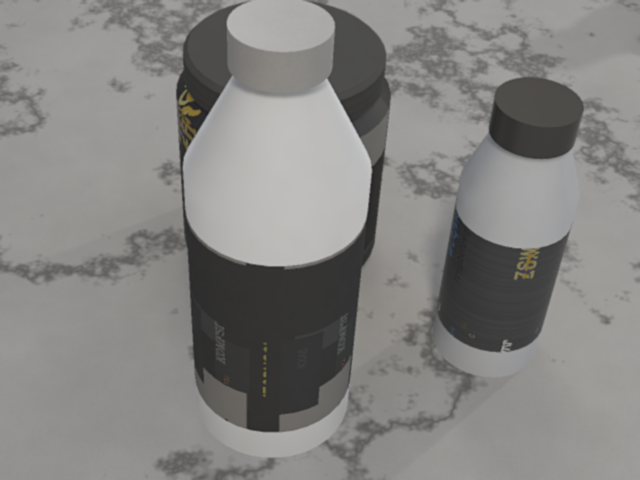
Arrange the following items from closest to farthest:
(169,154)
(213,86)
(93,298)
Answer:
(213,86) < (93,298) < (169,154)

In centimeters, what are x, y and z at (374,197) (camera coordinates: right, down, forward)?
(2.3, -1.8, 41.1)

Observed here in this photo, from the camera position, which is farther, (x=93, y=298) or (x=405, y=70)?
(x=405, y=70)

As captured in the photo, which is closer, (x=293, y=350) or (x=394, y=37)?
(x=293, y=350)

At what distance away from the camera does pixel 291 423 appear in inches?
13.74

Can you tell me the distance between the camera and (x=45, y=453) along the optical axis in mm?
358

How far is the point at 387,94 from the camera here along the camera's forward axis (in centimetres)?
39.5

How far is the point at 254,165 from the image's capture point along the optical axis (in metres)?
0.28

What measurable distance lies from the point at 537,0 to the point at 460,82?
11.7cm

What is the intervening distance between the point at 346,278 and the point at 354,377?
0.284 feet

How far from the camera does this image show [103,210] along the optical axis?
1.507 feet

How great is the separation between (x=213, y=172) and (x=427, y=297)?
0.16 meters

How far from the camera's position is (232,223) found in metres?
0.29

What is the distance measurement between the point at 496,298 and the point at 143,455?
0.14 m

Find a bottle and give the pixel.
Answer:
(509, 229)

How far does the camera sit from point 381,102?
388 millimetres

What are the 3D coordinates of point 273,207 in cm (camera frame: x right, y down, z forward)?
(-1.3, -0.9, 28.5)

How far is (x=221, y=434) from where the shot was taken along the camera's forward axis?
36.2 centimetres
